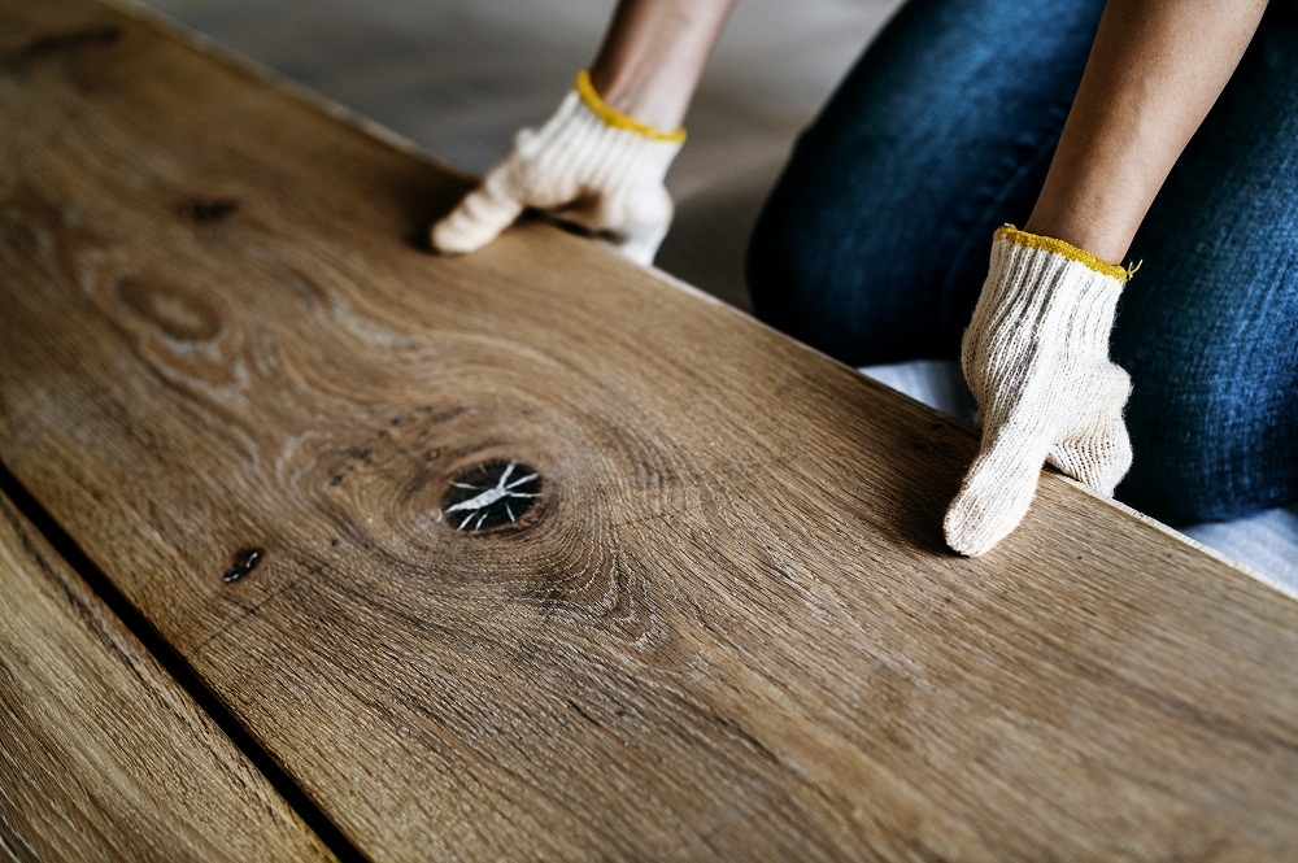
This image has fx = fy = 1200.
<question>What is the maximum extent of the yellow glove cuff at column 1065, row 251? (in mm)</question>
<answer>Approximately 76 millimetres.</answer>
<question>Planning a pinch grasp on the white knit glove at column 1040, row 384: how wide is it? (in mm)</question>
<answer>Approximately 87 millimetres.</answer>
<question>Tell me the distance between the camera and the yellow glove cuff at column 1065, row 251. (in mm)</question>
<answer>Approximately 638 millimetres.</answer>
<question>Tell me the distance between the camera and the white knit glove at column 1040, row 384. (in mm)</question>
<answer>Approximately 633 millimetres.</answer>
